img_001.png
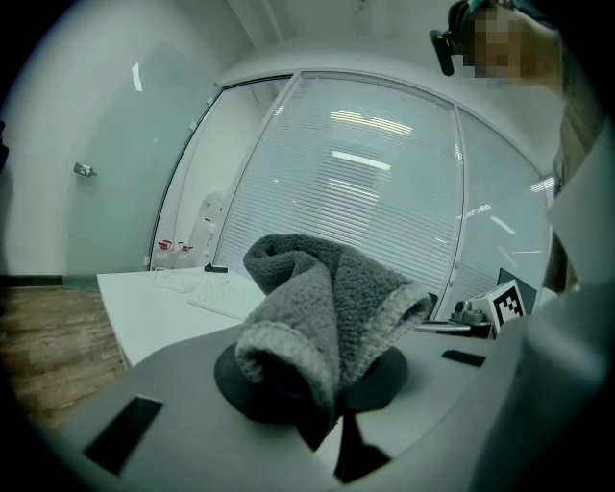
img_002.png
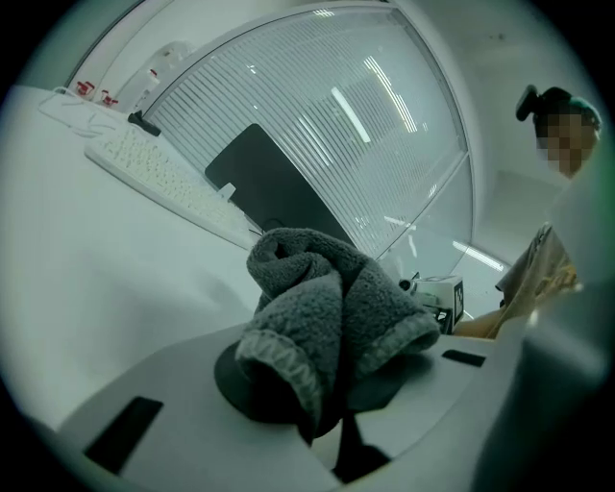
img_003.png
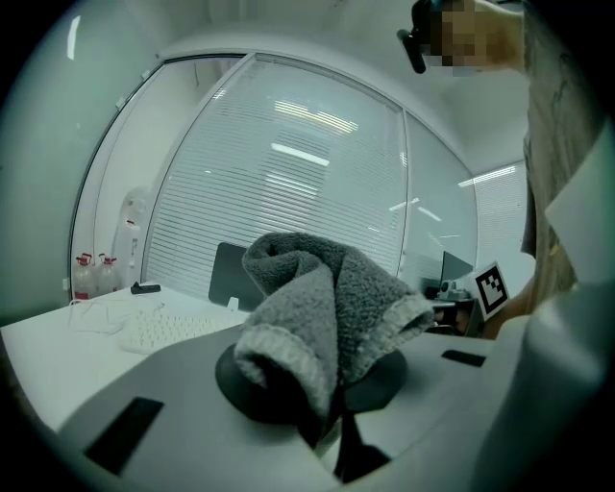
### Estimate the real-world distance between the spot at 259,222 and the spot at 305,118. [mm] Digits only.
610

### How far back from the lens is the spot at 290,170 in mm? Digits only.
608

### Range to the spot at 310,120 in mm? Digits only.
638

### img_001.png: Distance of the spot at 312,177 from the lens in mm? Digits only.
708

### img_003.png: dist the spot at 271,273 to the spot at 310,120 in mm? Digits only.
871

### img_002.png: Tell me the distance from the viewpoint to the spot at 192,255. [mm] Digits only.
177

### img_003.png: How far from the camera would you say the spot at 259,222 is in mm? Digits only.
575

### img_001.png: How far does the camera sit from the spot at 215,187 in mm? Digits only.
1643

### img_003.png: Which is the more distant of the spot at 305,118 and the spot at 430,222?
spot at 430,222

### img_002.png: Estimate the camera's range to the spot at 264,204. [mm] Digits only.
490

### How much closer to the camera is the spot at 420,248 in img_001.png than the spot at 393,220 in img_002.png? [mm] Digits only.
159

